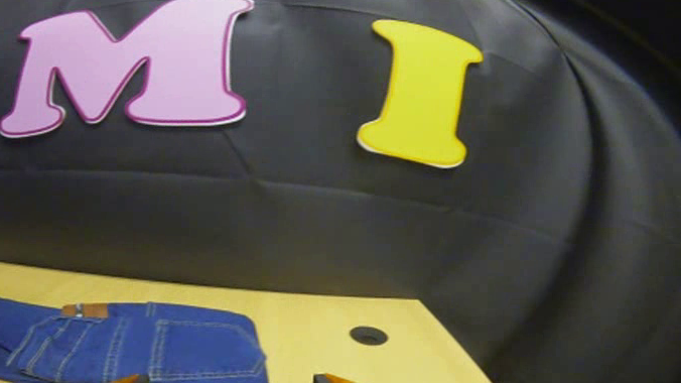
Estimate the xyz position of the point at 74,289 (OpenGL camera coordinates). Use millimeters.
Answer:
(-418, -163, -357)

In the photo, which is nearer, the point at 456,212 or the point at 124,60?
the point at 124,60

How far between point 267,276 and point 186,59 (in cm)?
39.3

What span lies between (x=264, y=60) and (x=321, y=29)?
97 mm

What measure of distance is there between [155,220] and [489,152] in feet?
1.794

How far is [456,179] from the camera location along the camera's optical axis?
19.98 inches

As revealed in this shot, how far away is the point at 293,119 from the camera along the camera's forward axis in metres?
0.422

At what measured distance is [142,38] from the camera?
13.07 inches

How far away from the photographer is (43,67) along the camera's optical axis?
0.287m

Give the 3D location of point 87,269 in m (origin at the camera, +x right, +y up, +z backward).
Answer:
(-0.428, -0.137, -0.408)

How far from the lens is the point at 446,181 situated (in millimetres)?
505

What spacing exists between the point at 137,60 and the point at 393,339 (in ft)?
1.845

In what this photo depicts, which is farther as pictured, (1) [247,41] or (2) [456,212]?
(2) [456,212]

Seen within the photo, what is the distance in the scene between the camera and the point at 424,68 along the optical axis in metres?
0.439

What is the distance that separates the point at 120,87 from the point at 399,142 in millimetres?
391

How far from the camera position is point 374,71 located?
42.8 cm

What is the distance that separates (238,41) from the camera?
1.222 feet

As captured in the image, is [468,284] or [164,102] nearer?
[164,102]

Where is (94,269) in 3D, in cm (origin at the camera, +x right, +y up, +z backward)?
(-41.3, -13.7, -41.1)

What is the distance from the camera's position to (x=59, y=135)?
326mm

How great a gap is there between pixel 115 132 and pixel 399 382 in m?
0.519
